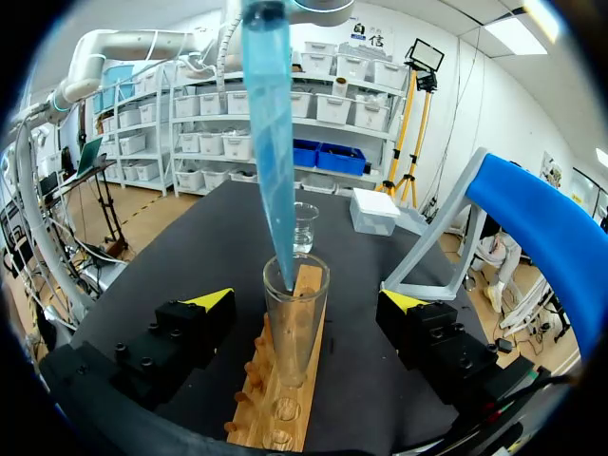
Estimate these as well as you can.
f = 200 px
The surface at (139, 244) vs the surface at (367, 293), which is nearer the lens? Use a full sentence.
Answer: Of the two, the surface at (139, 244) and the surface at (367, 293), the one nearest the camera is the surface at (367, 293).
Distance of the surface at (333, 67) from the lens? Use a full sentence.
Answer: Seen from the camera, the surface at (333, 67) lies at a depth of 1.42 m.
Please determine how far apart the surface at (303, 137) and the surface at (139, 244) are. Use a full sentence.
Answer: A string stretched from the surface at (303, 137) to the surface at (139, 244) would measure 2.03 m.
What distance is there between the surface at (367, 293) and the surface at (211, 85)? Use a full sentence.
Answer: A straight line from the surface at (367, 293) to the surface at (211, 85) would be 2.65 m long.
Please report the distance between the lens and the surface at (303, 137). Use a full sentence.
Answer: In camera coordinates, the surface at (303, 137) has a depth of 2.14 m.
